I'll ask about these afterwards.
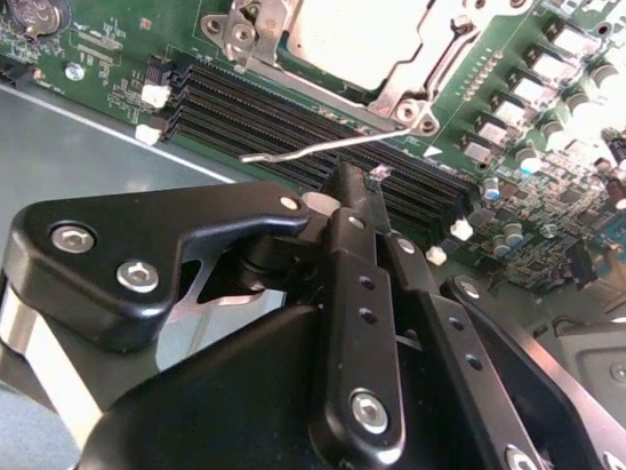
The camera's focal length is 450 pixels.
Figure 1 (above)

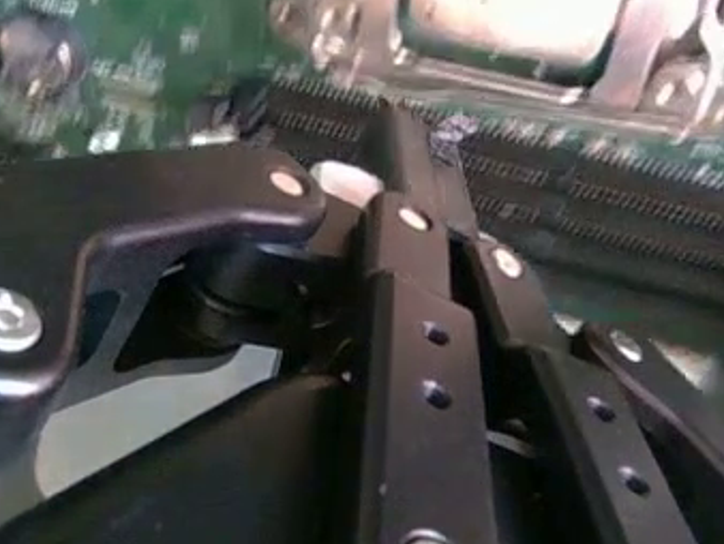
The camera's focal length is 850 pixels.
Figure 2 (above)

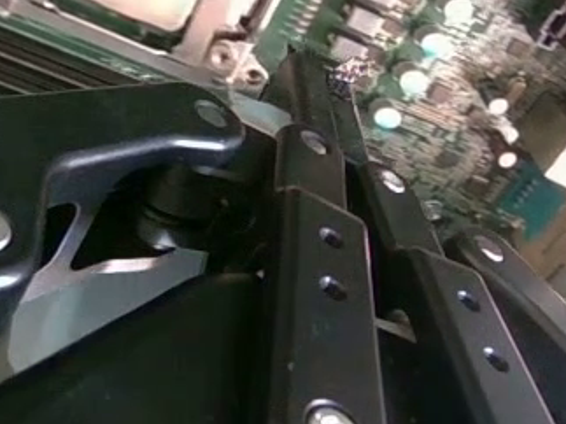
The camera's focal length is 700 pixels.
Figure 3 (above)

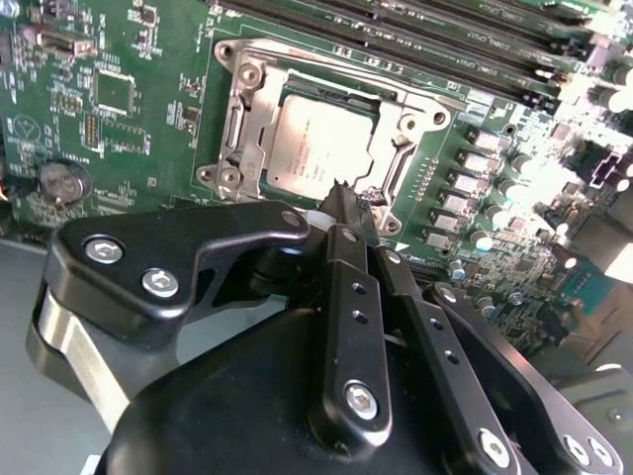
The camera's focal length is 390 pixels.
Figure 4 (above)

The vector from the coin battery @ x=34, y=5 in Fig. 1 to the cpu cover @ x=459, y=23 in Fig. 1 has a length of 16 centimetres.
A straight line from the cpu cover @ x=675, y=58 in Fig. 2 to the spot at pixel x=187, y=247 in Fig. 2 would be 11 centimetres long.
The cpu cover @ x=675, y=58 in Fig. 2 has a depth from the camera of 16 centimetres.
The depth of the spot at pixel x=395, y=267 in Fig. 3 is 10 centimetres.
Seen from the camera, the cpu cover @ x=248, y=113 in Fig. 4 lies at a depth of 17 centimetres.
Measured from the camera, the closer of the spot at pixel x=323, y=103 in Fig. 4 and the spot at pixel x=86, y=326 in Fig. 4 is the spot at pixel x=86, y=326 in Fig. 4.
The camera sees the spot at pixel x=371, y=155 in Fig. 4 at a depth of 17 centimetres.
